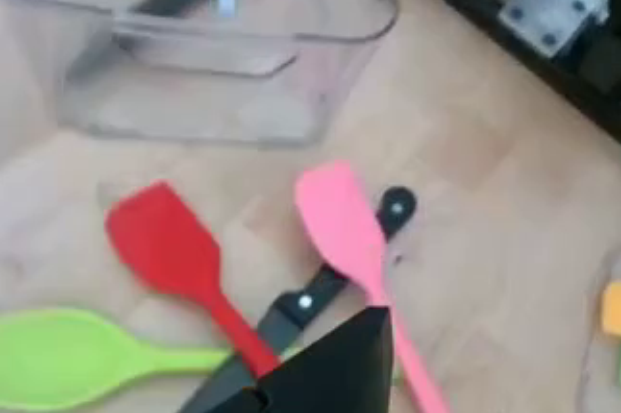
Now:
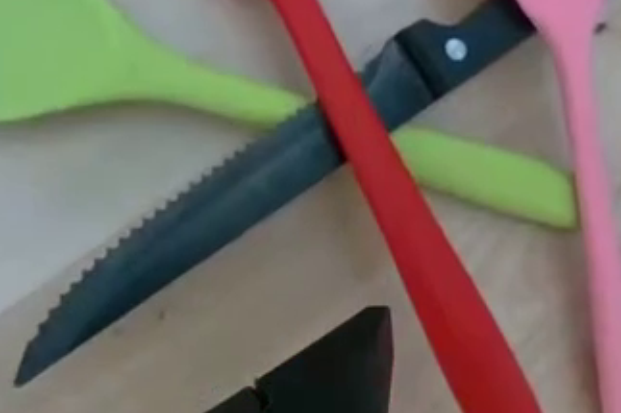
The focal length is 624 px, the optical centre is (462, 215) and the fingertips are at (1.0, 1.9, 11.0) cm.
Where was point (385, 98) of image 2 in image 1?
[273, 338]
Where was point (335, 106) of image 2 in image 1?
[244, 350]
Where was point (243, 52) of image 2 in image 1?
[193, 336]
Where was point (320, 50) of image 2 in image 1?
[232, 324]
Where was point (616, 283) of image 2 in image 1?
[434, 406]
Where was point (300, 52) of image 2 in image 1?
[222, 328]
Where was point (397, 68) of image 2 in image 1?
[276, 319]
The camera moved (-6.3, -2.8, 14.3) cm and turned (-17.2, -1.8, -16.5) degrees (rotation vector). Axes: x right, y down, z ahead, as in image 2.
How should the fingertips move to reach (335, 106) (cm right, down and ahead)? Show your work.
Match in image 1: (244, 350)
Lens distortion: small
Without the rotation = (244, 350) rotated by (17.2, 1.8, 16.5) degrees = (264, 99)
Shift in x = 264 - 335 = -71 px
Pixels from centre = 264 - 462 = -198 px
Depth = (focal length * move right - pixels from centre * move ahead) / shift = (624 * (-6.3) - (-198) * 14.3) / (-71) = (-3931.2 - (-2831.4)) / (-71) = -1099.8 / (-71) = 15.5 cm
Right of the camera = (x - centre x) * depth / focal length = (335 - 462) * 15.5 / 624 = -3.2 cm
Down from the camera = (y - centre y) * depth / focal length = (106 - 215) * 15.5 / 624 = -2.7 cm
From the fingertips = (right, down, depth) - fingertips = (-3.2, -2.7, 15.5) - (1.0, 1.9, 11.0) = (-4.2, -4.6, 4.5) cm
Is that point where the fingertips would close? no
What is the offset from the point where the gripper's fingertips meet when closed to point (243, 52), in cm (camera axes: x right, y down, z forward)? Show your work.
Match in image 1: (193, 336)
Lens distortion: small, but the point shifts too little to triangulate reliably
Depth by eye ~ 15.8 cm
Right of the camera = (x - centre x) * depth / focal length = (243 - 462) * 15.8 / 624 = -5.5 cm
Down from the camera = (y - centre y) * depth / focal length = (52 - 215) * 15.8 / 624 = -4.1 cm
From the fingertips = (right, down, depth) - fingertips = (-5.5, -4.1, 15.8) - (1.0, 1.9, 11.0) = (-6.5, -6.0, 4.8) cm
Is that point where the fingertips would close? no
